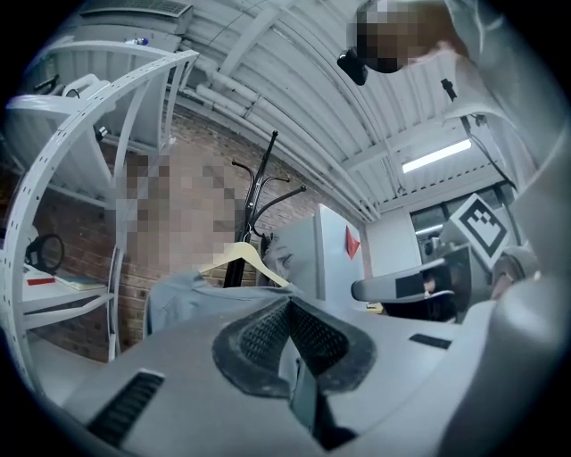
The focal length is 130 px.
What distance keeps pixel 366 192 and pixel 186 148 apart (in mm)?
3052

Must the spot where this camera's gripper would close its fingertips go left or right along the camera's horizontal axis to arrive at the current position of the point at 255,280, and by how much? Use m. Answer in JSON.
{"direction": "left", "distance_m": 0.233}

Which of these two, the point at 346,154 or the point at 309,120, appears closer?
the point at 309,120

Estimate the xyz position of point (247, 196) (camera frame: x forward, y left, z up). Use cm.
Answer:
(51.7, 15.7, 13.6)

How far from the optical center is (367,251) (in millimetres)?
2889

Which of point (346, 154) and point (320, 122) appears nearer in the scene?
point (320, 122)

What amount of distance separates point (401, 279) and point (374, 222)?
144.25 inches

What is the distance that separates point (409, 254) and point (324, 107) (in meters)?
3.19

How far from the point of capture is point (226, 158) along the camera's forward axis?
3.330 feet

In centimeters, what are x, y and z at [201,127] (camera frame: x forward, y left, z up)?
(89.6, 75.6, 91.4)

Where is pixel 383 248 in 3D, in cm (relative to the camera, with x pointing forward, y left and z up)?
(282.5, -229.4, -42.5)

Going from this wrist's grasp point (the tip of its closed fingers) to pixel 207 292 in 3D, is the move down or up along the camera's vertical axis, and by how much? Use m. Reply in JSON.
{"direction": "down", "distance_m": 0.094}

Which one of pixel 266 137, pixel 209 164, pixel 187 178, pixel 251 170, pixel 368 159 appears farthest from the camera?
pixel 368 159

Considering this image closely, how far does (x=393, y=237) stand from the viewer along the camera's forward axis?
2.69 meters

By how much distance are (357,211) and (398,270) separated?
64.29 inches

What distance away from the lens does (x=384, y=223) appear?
289.8 centimetres

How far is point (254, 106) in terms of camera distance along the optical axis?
3.029 ft

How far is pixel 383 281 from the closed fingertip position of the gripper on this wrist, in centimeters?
9.3

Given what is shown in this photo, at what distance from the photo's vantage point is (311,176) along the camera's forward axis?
5.952 feet

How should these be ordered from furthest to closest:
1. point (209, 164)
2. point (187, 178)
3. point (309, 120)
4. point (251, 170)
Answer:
point (309, 120) → point (209, 164) → point (187, 178) → point (251, 170)

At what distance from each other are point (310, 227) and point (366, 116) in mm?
1664

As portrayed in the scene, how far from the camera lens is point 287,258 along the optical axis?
19.77 inches

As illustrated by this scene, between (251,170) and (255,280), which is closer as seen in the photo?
(251,170)

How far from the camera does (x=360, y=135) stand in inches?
56.75

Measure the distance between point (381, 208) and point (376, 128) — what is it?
2187mm

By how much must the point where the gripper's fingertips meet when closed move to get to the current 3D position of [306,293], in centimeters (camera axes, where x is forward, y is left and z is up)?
(44.8, -7.6, -22.0)

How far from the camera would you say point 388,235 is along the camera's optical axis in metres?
2.79
